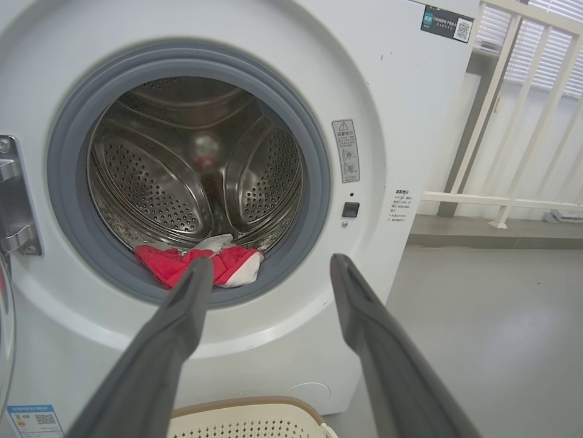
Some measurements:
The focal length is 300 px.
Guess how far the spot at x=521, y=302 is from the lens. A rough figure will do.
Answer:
Roughly 45 inches from the viewpoint.
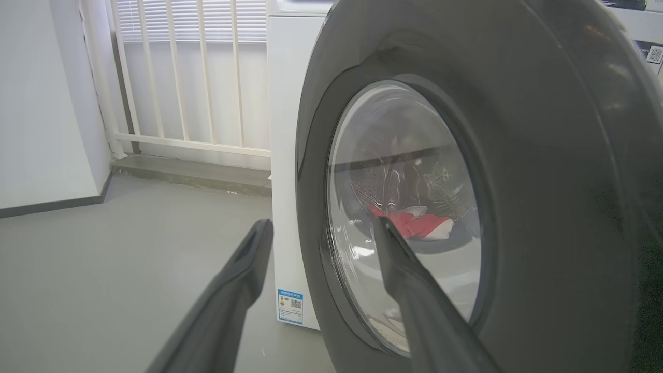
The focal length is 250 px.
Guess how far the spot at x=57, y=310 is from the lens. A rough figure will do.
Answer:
Roughly 27 inches from the viewpoint.
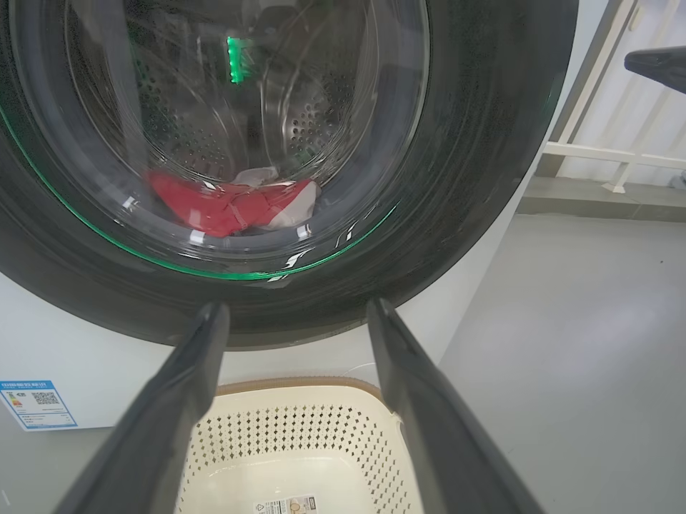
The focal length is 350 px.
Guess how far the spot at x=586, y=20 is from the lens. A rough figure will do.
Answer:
Roughly 12 inches from the viewpoint.
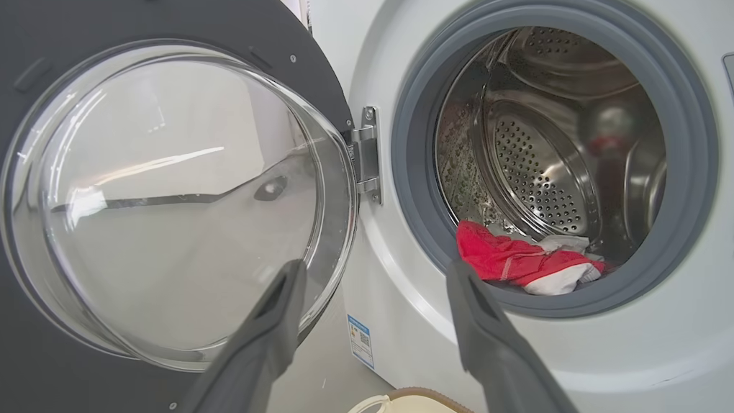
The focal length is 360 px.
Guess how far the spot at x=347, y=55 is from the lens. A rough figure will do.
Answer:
Roughly 19 inches from the viewpoint.
